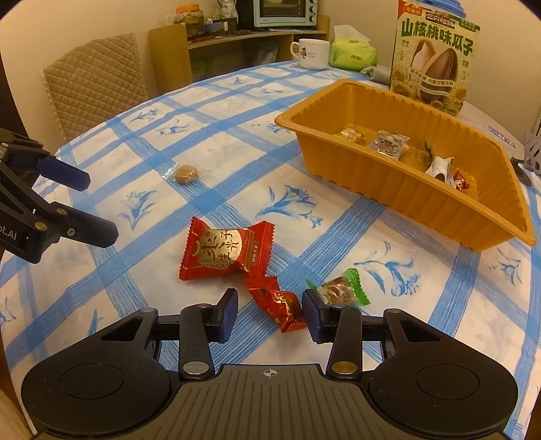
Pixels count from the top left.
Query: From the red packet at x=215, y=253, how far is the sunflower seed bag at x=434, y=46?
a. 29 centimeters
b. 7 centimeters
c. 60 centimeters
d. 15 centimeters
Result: c.
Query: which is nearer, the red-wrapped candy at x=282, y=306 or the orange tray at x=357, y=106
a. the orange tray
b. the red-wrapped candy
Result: b.
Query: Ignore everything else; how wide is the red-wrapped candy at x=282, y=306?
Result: 2 centimeters
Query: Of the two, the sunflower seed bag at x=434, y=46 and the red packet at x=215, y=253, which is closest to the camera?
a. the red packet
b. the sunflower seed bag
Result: a.
